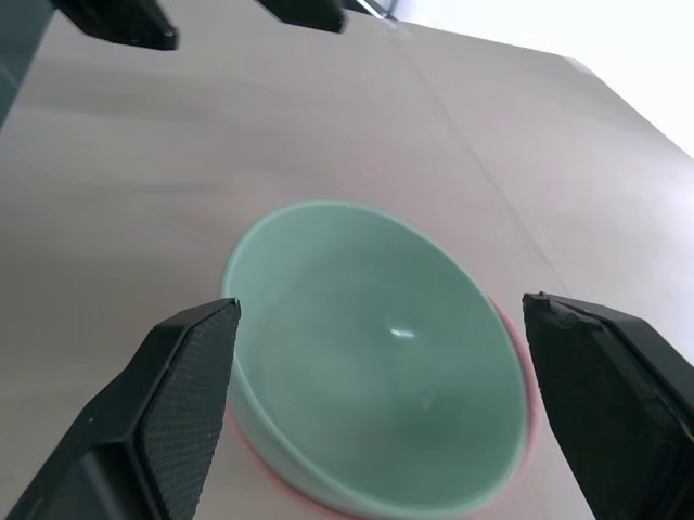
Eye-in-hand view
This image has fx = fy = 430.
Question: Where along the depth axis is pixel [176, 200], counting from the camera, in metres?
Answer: Depth: 0.272 metres.

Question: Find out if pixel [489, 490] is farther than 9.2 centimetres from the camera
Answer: yes

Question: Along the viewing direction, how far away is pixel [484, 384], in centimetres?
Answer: It's roughly 19.5 centimetres from the lens.

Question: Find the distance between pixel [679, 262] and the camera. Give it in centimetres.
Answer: Pixel [679, 262] sits about 41.5 centimetres away.

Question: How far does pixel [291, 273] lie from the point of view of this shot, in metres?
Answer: Roughly 0.217 metres.

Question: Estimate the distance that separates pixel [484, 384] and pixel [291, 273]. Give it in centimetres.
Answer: It's about 10.6 centimetres.

